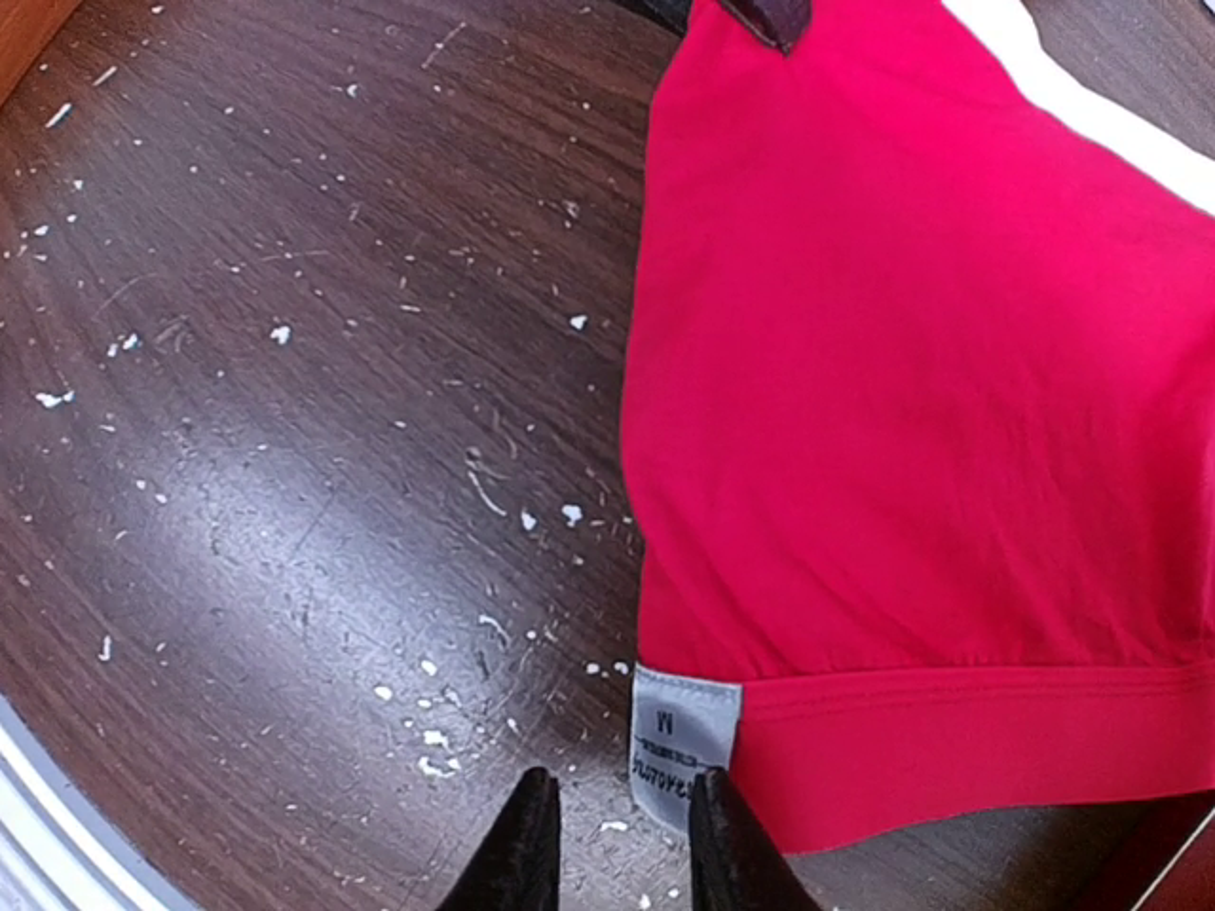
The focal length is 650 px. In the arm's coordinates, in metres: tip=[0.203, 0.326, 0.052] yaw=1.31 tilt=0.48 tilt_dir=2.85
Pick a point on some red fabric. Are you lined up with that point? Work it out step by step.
Red fabric: pixel (921, 384)
Going straight down, the gripper lands at: (623, 712)
Offset right in the image ≈ 0.070 m
Offset up in the image ≈ 0.071 m
Image right, in the arm's axes = (cos(yaw), sin(yaw)) = (cos(1.31), sin(1.31)) = (0.258, 0.966)
Image up, in the arm's axes = (-sin(yaw), cos(yaw)) = (-0.966, 0.258)
Move = offset right × image right + offset up × image up = 0.070 × (0.258, 0.966) + 0.071 × (-0.966, 0.258) = (-0.051, 0.086) m
Goal = tip + move = (0.203, 0.326) + (-0.051, 0.086) = (0.152, 0.412) m
Distance to move = √((-0.051)² + 0.086²) = 0.100 m
Lined up (within 0.02 m)? 0.100 ≥ 0.02, so no
